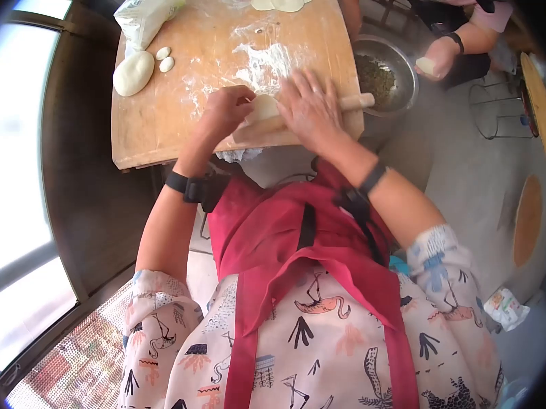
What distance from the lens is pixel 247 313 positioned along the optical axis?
193mm

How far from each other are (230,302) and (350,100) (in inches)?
14.54

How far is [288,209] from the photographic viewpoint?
42.3 centimetres

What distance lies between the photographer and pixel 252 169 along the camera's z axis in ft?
3.143

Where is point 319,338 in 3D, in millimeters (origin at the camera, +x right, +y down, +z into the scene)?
(46, 128, 168)

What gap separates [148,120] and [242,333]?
476mm

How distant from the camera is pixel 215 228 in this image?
18.17 inches

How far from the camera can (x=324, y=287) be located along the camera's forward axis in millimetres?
213

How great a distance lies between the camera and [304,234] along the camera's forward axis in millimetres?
345

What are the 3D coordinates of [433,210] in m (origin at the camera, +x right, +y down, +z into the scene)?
(0.231, 0.007, 0.237)

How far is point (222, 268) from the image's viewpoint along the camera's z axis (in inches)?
16.13

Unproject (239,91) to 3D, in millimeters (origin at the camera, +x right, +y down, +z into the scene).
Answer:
(-52, -184, 302)

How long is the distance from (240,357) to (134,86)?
55.3 centimetres

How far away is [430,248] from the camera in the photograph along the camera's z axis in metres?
0.211

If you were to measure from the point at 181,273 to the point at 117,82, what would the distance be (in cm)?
48.7

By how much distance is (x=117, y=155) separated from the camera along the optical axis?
430mm

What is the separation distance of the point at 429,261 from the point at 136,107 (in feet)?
2.109
